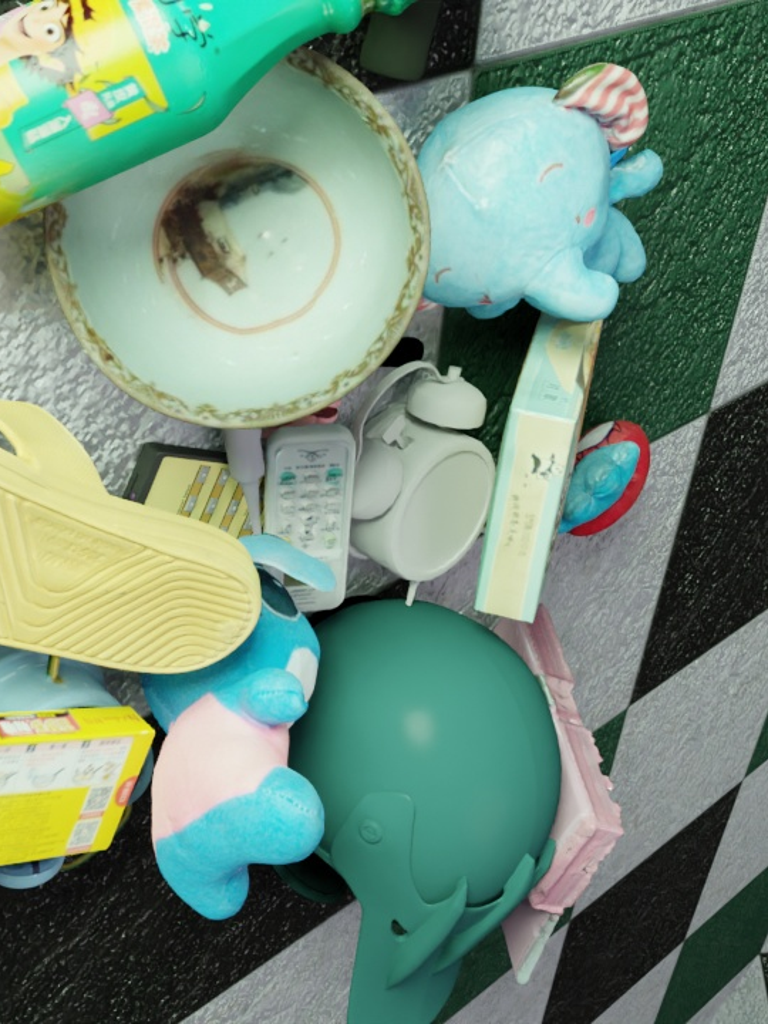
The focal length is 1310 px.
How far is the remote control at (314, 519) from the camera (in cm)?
75.4
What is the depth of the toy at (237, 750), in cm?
71.7
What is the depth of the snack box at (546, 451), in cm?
81.6
